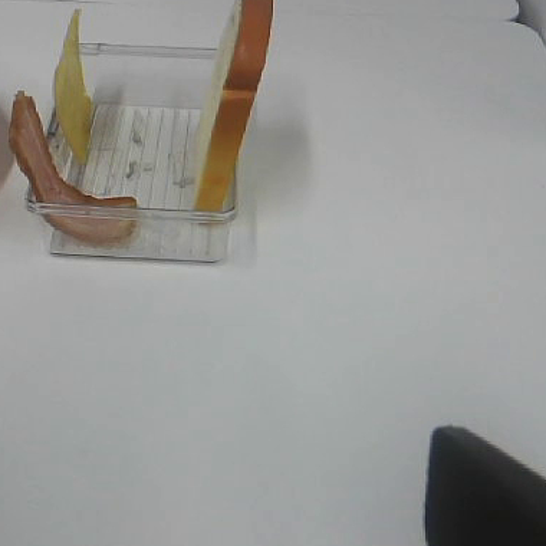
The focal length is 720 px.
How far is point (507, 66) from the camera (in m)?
0.631
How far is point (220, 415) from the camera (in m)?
0.405
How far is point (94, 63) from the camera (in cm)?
57.2
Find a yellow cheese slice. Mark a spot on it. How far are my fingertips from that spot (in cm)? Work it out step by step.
Where the fingertips would meet: at (189, 486), depth ≈ 12.0 cm
Yellow cheese slice: at (71, 99), depth ≈ 52.3 cm
Ahead = object depth - fingertip depth = 52.3 - 12.0 = 40.3 cm
Right of the fingertips ≈ -8.5 cm
Down from the fingertips ≈ -17.7 cm
Distance = √(ahead² + right² + down²) = √(40.3² + (-8.5)² + (-17.7)²) = 44.8 cm
